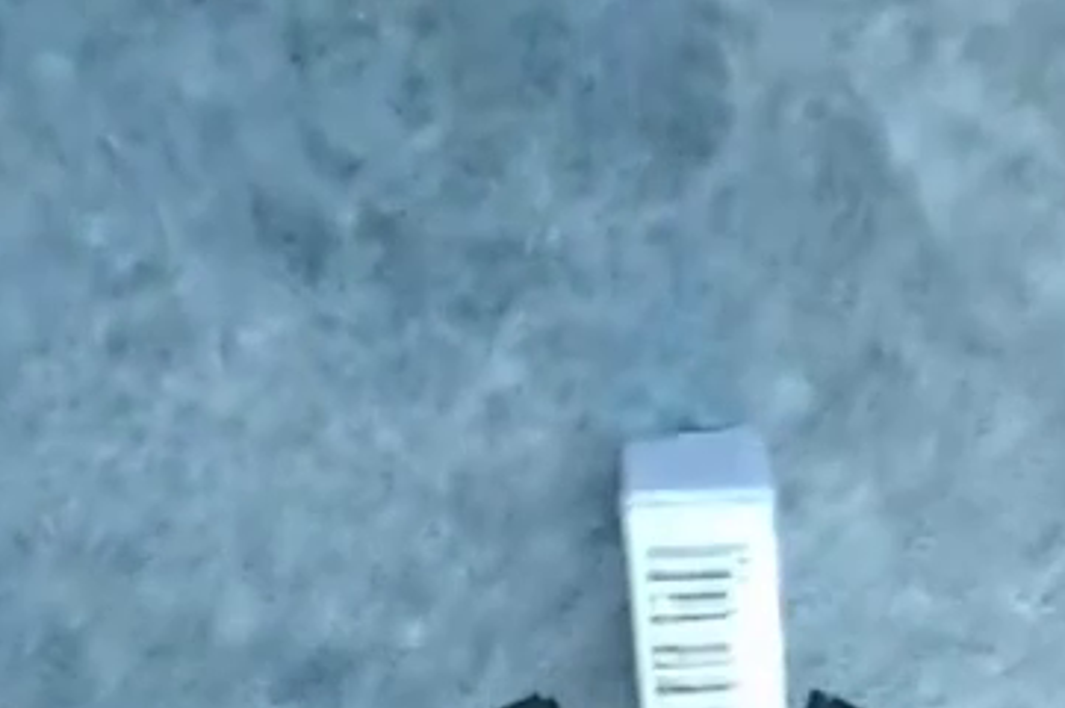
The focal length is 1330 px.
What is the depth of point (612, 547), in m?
0.15
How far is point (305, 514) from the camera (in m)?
0.15
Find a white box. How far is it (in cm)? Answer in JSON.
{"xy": [697, 623], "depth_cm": 13.7}
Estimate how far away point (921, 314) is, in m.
0.14
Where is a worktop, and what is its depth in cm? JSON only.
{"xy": [131, 225], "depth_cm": 13.6}
